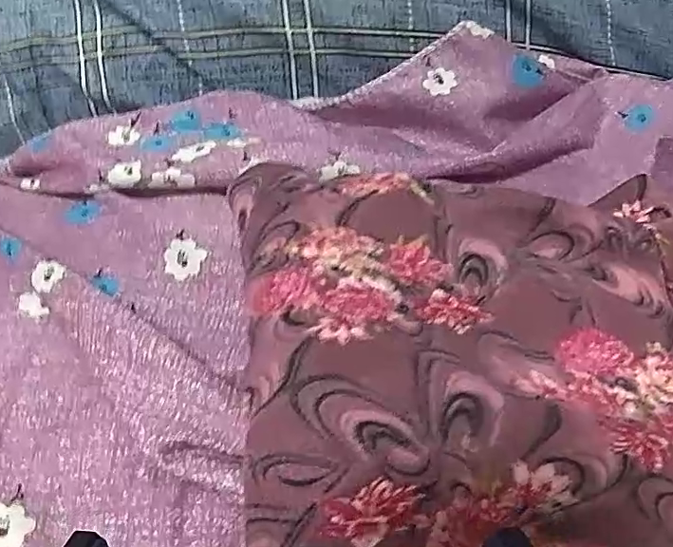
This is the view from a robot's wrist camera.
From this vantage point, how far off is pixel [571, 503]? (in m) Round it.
0.14

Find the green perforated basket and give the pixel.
can't see any green perforated basket

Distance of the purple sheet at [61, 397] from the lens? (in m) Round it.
0.22

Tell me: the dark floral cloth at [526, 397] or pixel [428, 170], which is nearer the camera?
dark floral cloth at [526, 397]

